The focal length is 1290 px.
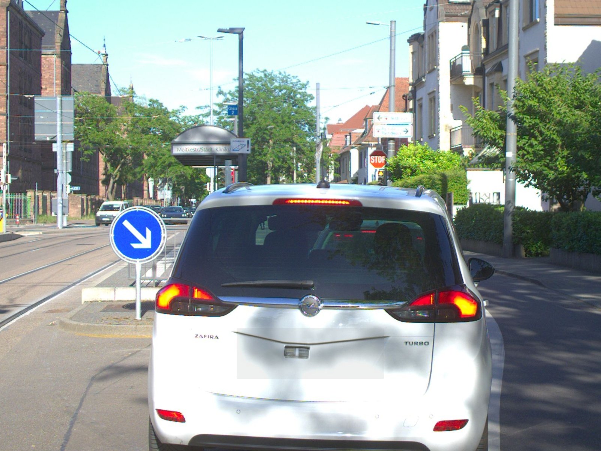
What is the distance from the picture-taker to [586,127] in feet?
98.7

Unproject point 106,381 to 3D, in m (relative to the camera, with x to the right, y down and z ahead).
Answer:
(-1.67, 1.33, 11.07)

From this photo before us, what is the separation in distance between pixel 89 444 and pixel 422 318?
275cm

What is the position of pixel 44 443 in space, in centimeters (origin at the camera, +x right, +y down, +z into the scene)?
(-163, 138, 819)

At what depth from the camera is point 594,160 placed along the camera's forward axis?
1203 inches

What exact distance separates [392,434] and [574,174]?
95.0 ft

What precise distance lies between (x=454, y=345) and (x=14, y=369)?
6.43 meters

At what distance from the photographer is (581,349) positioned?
14.1 metres

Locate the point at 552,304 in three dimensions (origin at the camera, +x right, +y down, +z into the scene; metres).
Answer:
(3.93, 1.23, 20.10)

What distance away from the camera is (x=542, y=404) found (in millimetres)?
10262

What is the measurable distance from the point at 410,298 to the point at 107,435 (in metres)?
3.08

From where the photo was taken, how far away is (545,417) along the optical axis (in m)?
9.71

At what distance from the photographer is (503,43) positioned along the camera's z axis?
6249 centimetres

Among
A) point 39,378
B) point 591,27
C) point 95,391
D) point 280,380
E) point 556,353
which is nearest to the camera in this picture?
point 280,380

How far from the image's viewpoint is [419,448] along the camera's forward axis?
6122 millimetres

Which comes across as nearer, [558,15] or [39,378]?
[39,378]

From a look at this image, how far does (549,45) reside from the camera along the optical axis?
167 feet

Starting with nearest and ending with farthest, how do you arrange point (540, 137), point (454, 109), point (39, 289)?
1. point (39, 289)
2. point (540, 137)
3. point (454, 109)

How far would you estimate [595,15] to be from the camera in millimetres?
49417

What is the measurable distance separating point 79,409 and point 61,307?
9.12m

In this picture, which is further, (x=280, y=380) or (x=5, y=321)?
(x=5, y=321)

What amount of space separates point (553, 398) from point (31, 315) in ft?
28.7

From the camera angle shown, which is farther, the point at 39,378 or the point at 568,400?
the point at 39,378
